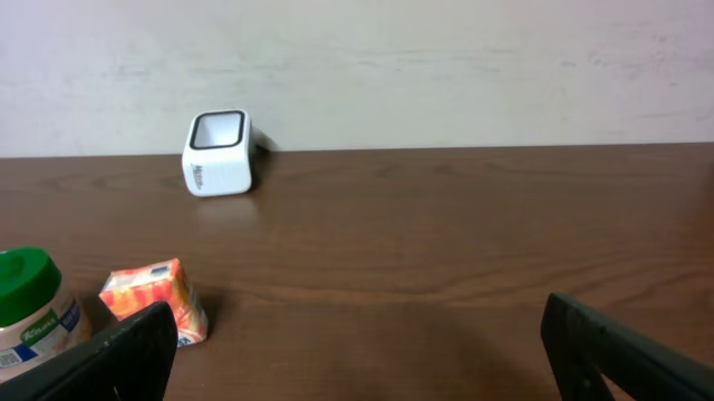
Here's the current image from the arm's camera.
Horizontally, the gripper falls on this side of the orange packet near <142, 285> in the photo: right
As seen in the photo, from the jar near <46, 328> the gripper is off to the right.
